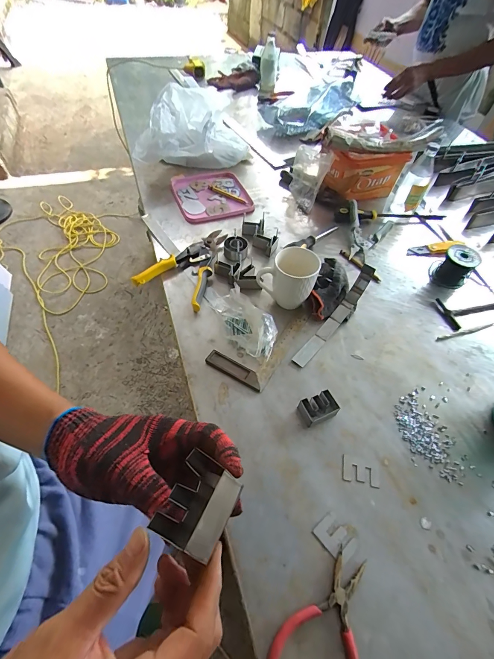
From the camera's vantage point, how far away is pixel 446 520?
17.65 inches

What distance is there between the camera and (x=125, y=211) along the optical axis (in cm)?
202.8

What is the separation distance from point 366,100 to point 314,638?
1.771 m

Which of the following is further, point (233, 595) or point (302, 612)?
point (233, 595)

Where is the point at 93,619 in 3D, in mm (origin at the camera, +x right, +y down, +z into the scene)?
(-83, 157, 174)

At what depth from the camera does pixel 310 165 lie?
34.65 inches

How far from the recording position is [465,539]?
43.5 centimetres

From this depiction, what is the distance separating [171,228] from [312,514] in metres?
0.667

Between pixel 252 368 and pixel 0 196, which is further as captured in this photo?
pixel 0 196

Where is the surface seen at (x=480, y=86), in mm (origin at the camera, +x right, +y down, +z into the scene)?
(911, -943, 1278)

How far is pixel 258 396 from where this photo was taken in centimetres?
54.8

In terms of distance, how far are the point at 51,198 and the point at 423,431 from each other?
2.364 meters

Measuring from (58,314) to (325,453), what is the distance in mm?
1499

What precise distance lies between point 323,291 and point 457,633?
1.716 feet

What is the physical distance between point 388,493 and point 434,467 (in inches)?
3.51

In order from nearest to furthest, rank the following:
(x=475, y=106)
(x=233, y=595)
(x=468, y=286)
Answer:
(x=468, y=286), (x=233, y=595), (x=475, y=106)

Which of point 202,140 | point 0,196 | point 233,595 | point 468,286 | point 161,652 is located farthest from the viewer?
point 0,196

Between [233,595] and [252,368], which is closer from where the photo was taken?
[252,368]

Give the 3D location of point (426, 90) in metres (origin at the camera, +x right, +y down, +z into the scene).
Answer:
(0.694, -0.921, 1.269)

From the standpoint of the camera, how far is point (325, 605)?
1.245ft

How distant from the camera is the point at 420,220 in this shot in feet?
2.871

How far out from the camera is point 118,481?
24.0 centimetres

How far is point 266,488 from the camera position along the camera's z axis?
46.3 cm
